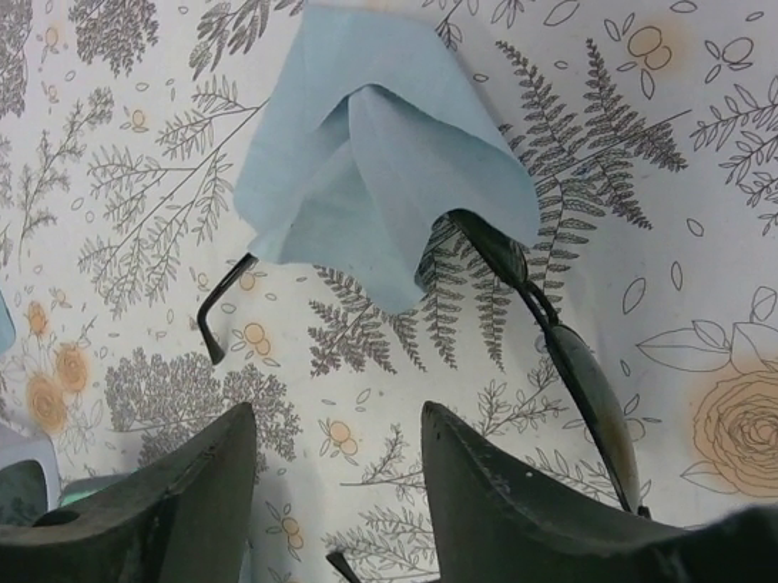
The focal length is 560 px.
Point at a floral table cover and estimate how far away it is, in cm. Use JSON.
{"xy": [90, 124], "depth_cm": 28.1}
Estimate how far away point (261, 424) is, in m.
0.268
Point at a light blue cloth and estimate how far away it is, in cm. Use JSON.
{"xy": [375, 141], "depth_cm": 16.0}
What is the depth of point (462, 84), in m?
0.167
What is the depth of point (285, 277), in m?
0.244
